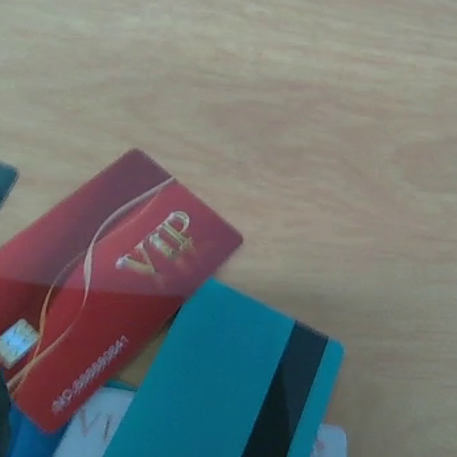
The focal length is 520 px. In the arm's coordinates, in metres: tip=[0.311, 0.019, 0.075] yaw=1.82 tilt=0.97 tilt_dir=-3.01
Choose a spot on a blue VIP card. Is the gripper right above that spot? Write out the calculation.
Blue VIP card: pixel (210, 449)
Going straight down, the gripper lands at: (209, 437)
Error right in the image ≈ 0.000 m
Error up in the image ≈ -0.003 m
Image right, in the arm's axes = (cos(yaw), sin(yaw)) = (cos(1.82), sin(1.82)) = (-0.247, 0.969)
Image up, in the arm's axes = (-sin(yaw), cos(yaw)) = (-0.969, -0.247)
Move = error right * image right + error up * image up = 0.000 * (-0.247, 0.969) + (-0.003) * (-0.969, -0.247) = (0.003, 0.001) m
New position = tip + move = (0.311, 0.019) + (0.003, 0.001) = (0.314, 0.020) m
Distance to move = sqrt(0.003^2 + 0.001^2) = 0.003 m
Lined up (within 0.02 m)? 0.003 < 0.02, so yes
